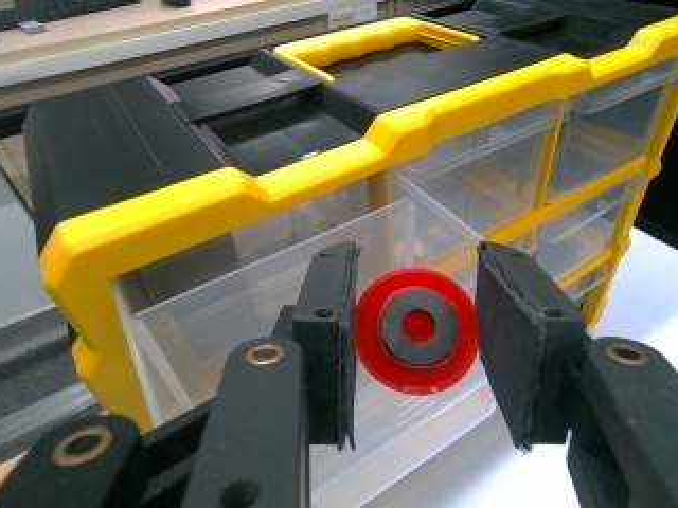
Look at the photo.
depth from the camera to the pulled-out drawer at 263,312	7 inches
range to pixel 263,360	3 inches
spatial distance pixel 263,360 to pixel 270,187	5 inches
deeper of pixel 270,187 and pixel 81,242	pixel 270,187
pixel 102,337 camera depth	7 inches
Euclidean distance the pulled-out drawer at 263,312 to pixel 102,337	2 inches
